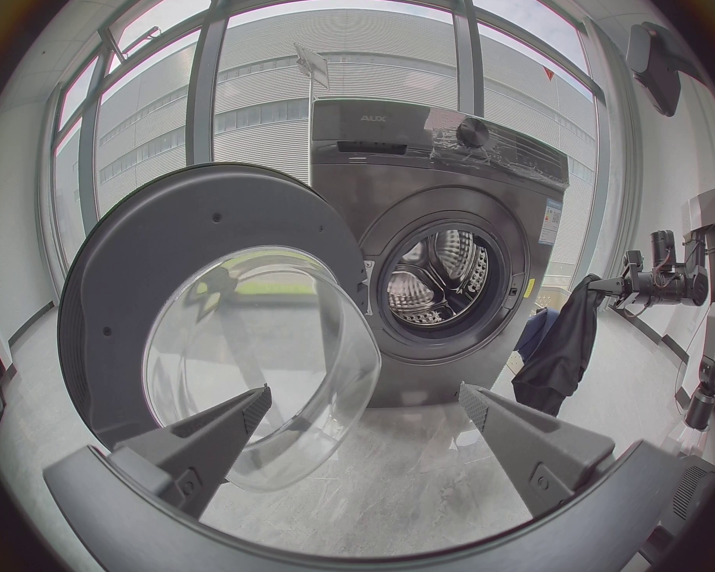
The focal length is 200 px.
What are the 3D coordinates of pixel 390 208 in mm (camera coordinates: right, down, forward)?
(61, -145, 355)

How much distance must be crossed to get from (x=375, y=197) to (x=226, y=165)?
0.831ft

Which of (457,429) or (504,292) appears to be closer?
(504,292)

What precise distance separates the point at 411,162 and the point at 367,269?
0.22 meters

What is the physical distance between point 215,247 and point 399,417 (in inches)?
27.82

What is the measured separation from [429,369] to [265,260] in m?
0.53

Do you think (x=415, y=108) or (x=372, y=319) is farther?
(x=372, y=319)

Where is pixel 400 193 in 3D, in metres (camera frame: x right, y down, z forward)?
(0.077, -0.169, 0.341)

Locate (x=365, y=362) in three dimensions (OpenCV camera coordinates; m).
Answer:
(0.011, 0.114, 0.286)

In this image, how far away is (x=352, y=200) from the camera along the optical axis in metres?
0.35

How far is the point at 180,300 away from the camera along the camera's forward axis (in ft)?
0.43

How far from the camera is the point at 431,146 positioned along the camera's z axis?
0.966 ft

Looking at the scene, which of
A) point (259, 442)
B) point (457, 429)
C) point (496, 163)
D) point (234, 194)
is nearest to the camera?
point (234, 194)

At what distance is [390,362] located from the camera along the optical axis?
520mm

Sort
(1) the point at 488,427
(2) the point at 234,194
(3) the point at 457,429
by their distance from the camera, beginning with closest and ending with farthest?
(1) the point at 488,427 → (2) the point at 234,194 → (3) the point at 457,429

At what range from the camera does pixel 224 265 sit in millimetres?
159

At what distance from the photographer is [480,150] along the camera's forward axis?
292mm

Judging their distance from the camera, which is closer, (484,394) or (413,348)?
(484,394)

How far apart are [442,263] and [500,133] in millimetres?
485

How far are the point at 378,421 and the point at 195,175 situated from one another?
29.07 inches

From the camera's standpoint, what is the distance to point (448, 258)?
71.0 centimetres

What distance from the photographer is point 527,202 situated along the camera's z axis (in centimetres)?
33.4

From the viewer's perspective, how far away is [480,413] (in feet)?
0.24
